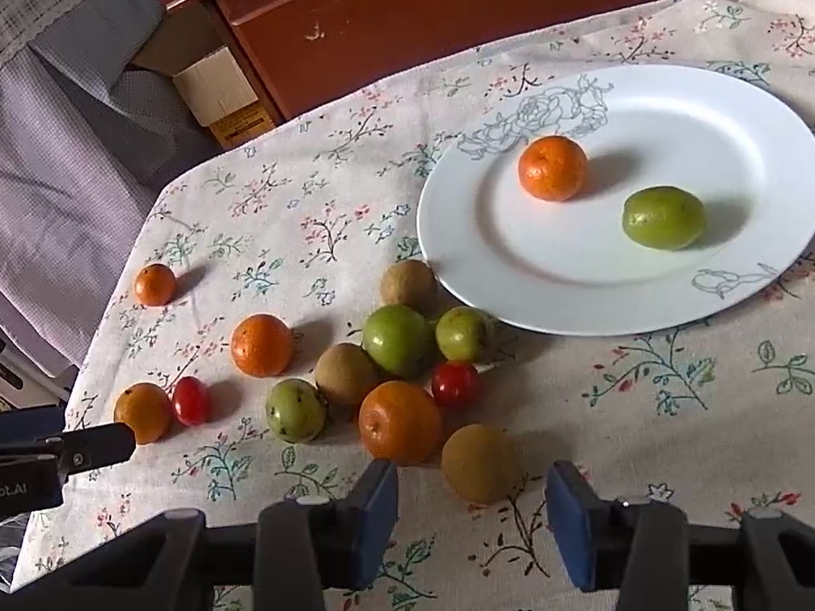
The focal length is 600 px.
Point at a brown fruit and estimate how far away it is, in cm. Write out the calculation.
Position in the image: (477, 462)
Edges: (462, 426), (499, 501)
Size in the image = sqrt((499 - 462)**2 + (501 - 426)**2) = 84 px
Physical size ~ 2.9 cm
Depth = focal length * physical size / size in the image = 600 * 2.9 / 84 = 20.7 cm
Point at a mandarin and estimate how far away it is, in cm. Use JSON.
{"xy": [400, 422], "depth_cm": 21.9}
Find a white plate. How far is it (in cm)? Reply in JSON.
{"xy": [761, 129], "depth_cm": 27.3}
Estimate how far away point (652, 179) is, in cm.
28.4
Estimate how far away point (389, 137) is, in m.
0.400
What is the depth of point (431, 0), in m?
0.387
